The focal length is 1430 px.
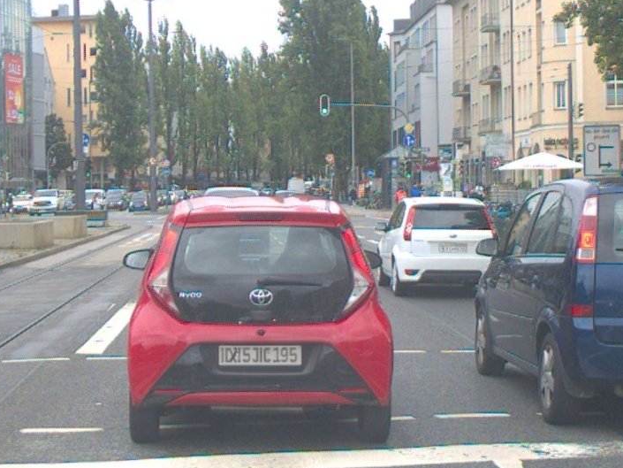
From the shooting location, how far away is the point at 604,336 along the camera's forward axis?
8.97 metres

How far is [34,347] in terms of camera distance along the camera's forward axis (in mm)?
13931

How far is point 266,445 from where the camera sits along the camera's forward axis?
8506mm

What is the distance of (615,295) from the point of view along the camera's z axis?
8.91 meters

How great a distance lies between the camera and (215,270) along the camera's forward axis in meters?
8.46

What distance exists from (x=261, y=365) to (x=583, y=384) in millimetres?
2219

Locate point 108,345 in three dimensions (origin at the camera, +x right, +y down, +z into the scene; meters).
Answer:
(-2.02, 1.05, 14.17)

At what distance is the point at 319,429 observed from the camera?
9.19 meters

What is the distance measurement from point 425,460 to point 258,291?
132cm

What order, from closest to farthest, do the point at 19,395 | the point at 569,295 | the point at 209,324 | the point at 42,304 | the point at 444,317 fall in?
1. the point at 209,324
2. the point at 569,295
3. the point at 19,395
4. the point at 444,317
5. the point at 42,304

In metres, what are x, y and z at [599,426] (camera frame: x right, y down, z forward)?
(1.87, 1.19, 9.35)

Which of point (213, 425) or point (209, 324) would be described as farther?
point (213, 425)

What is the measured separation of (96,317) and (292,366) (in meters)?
9.63

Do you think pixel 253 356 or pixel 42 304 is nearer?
pixel 253 356

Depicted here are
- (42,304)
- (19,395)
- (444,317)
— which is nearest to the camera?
(19,395)

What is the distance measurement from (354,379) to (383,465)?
0.49m

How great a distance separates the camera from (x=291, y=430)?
9048 millimetres

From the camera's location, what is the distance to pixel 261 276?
8.15m

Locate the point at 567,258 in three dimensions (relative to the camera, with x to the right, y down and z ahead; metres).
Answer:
(1.68, 0.15, 9.39)

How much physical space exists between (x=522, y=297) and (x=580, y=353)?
1811mm

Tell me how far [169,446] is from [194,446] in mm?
155

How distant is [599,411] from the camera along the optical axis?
1017cm

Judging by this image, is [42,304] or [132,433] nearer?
[132,433]
